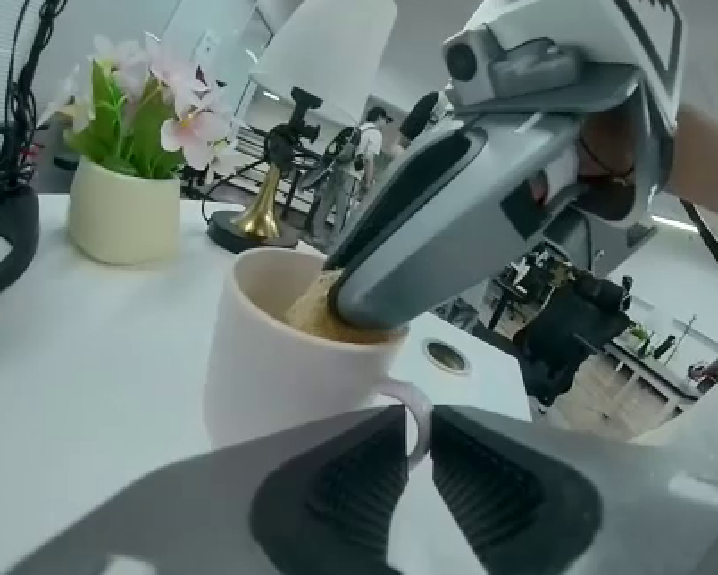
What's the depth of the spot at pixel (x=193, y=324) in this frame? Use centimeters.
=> Approximately 19.9 centimeters
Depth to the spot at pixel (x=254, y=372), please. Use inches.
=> Approximately 4.2 inches
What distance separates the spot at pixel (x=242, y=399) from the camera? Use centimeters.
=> Approximately 11.1 centimeters
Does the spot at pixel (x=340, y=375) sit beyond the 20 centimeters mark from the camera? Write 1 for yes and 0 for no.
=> 0
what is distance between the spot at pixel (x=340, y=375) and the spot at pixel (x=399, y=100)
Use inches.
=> Approximately 166.3 inches
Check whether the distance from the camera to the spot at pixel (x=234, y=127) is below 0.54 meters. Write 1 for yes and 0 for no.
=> 1
